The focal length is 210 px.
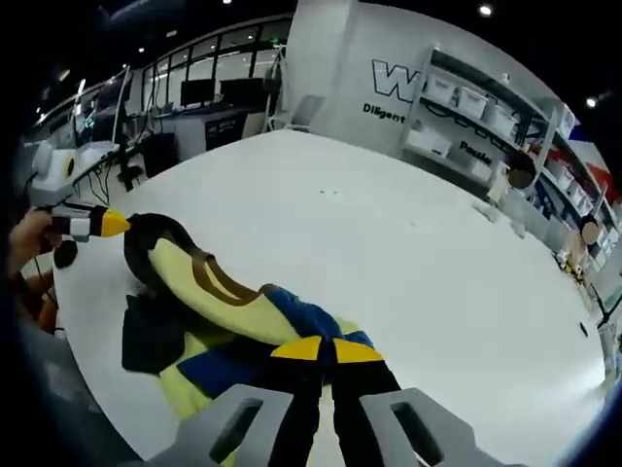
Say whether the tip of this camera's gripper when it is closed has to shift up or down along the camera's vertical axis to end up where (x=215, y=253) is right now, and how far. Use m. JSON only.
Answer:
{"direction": "up", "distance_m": 0.041}

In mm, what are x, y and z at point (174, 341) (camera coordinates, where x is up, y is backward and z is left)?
(-101, -155, 154)

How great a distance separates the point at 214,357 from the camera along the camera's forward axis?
15.0 centimetres

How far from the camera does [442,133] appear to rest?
190.3cm

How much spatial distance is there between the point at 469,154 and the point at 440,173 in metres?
0.528

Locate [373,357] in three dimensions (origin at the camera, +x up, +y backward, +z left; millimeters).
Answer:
(-53, -83, -24)

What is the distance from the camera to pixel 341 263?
0.315m

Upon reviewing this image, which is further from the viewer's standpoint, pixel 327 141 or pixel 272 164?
pixel 327 141

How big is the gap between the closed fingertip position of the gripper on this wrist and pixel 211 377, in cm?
12.7

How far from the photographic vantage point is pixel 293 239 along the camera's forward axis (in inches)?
13.22

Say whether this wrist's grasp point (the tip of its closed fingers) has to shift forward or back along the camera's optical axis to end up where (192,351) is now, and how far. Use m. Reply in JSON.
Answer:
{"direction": "forward", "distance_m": 0.030}

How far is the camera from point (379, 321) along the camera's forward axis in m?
0.248

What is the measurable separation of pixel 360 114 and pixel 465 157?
4.668 ft

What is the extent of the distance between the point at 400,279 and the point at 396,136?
7.971ft

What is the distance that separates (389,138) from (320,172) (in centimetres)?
213.1

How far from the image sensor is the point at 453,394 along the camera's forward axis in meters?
0.170

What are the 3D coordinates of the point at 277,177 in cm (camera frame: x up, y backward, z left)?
(17.1, -50.3, 11.6)

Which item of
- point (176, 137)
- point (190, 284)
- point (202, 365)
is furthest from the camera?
point (176, 137)

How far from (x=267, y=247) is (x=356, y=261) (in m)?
0.141

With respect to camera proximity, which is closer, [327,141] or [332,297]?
[332,297]

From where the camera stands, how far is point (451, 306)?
0.924ft

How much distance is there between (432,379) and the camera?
0.189 meters

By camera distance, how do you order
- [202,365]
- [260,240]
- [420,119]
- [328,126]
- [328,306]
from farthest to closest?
[328,126], [420,119], [260,240], [328,306], [202,365]

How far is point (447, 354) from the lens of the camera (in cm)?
21.6

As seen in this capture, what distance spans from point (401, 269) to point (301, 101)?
2.298 m

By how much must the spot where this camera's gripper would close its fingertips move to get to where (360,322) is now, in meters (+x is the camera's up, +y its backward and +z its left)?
(-0.044, -0.116, -0.036)

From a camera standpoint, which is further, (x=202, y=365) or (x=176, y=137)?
(x=176, y=137)
